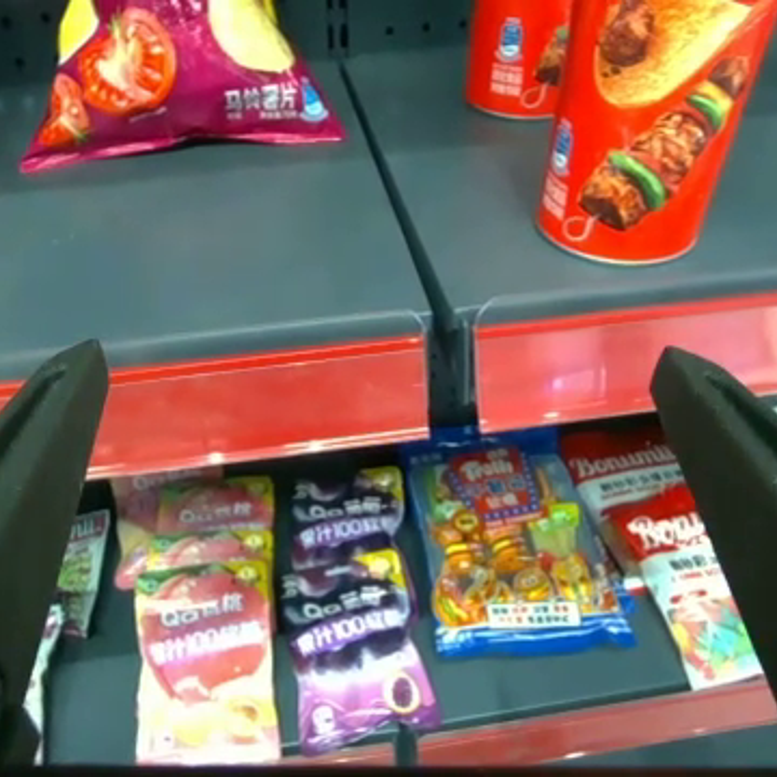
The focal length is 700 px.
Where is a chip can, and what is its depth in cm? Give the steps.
Location: (665, 55)
Edge pixels: (560, 108), (733, 138)
Span in the image = √((733 - 560)² + (138 - 108)²) = 176 px
Real span ≈ 6.2 cm
Depth = focal length · real span / span in the image = 700 · 6.2 / 176 = 24.7 cm
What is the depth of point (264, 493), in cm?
70.2
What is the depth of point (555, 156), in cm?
27.8
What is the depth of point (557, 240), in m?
0.286
